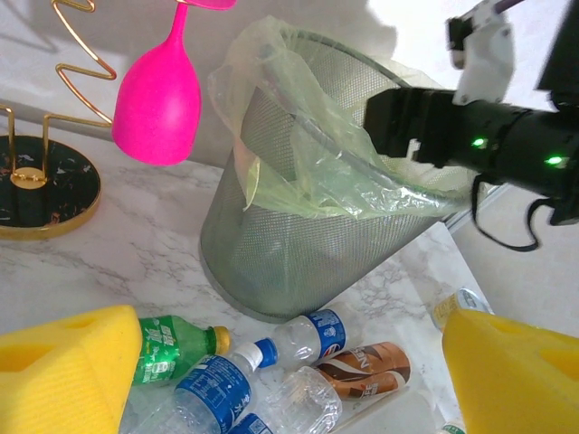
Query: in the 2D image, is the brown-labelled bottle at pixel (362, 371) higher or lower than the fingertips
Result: Lower
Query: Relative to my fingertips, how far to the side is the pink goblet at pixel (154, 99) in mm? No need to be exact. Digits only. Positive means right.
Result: -126
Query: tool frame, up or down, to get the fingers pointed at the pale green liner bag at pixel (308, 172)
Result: down
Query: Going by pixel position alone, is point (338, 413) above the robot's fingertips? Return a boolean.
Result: False
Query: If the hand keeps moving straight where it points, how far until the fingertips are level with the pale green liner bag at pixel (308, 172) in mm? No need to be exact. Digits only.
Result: 183
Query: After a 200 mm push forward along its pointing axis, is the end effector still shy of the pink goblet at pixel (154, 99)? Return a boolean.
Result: True
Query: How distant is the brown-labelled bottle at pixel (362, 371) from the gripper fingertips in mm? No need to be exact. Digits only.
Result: 372
